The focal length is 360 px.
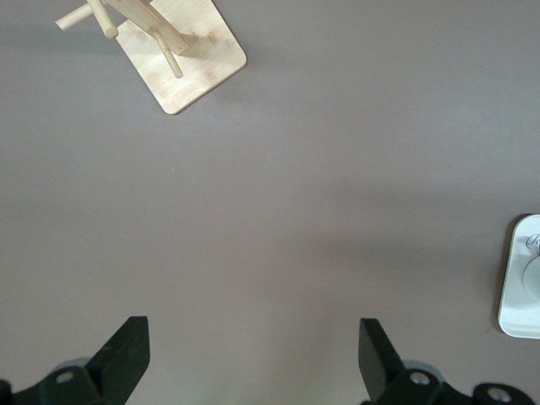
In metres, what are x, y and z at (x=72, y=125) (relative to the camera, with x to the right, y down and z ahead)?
(-0.339, -0.133, 0.616)

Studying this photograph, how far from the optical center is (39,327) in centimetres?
68.4

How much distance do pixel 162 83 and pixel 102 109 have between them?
4.53 inches

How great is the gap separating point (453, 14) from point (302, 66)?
0.25 metres

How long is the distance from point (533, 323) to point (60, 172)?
0.87 m

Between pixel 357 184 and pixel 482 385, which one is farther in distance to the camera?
pixel 357 184

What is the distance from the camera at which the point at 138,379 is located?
13.9 cm

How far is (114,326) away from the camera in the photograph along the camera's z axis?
674 mm

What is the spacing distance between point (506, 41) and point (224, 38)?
44.2 cm

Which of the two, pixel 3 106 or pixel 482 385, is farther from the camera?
pixel 3 106

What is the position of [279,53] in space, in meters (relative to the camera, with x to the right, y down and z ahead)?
(0.015, -0.239, 0.574)

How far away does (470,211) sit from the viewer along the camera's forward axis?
596 mm

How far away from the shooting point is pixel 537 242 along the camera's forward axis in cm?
59.3

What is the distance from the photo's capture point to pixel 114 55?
0.59 m

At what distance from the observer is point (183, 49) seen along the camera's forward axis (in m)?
0.56

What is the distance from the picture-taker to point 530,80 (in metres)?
0.56

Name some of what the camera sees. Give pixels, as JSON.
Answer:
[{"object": "wooden peg rack", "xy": [176, 54]}]

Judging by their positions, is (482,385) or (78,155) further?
(78,155)
